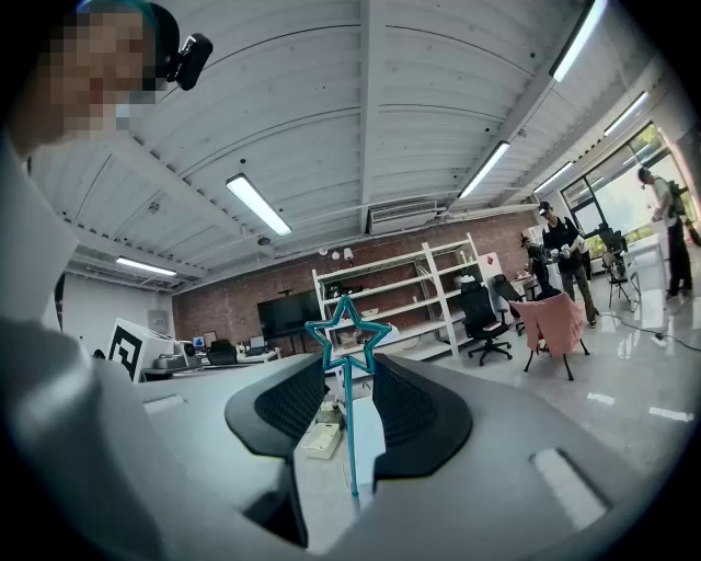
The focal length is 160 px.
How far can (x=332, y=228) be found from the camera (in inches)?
127.15

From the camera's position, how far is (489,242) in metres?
3.209

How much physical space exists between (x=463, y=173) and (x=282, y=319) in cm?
399.3

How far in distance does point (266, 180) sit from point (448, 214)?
3242 mm

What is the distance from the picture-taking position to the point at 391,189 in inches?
93.28

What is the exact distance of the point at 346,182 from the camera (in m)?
2.031

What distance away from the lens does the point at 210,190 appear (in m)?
1.427

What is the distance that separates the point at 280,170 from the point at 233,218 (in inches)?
44.15

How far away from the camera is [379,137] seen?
1.432 m

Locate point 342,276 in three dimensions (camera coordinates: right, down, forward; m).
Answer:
(-0.152, 0.017, 2.894)

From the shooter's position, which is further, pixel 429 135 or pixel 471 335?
pixel 471 335

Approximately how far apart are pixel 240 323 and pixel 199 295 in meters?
1.579

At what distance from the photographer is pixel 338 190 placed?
84.44 inches

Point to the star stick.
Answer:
(351,427)

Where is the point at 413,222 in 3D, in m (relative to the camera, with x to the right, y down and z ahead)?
(1.239, -1.045, 3.077)

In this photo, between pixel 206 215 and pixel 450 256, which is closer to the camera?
pixel 206 215

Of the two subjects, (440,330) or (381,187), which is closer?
(381,187)

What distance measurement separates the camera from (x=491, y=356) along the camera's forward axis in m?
1.769
